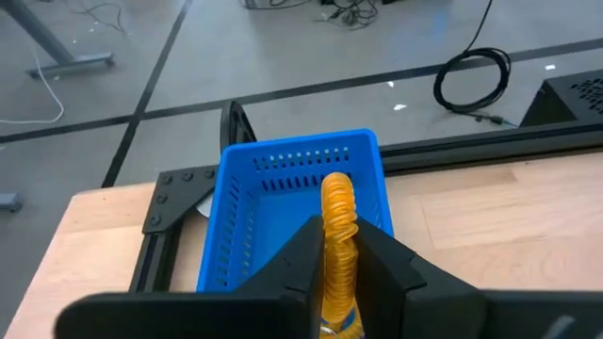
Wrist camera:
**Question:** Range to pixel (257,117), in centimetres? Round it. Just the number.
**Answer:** 155

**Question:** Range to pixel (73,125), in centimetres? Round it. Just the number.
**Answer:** 181

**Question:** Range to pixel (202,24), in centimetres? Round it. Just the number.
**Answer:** 225

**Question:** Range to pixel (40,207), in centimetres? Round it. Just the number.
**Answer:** 147

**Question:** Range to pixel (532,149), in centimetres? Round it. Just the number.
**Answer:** 23

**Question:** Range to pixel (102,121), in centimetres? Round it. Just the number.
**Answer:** 178

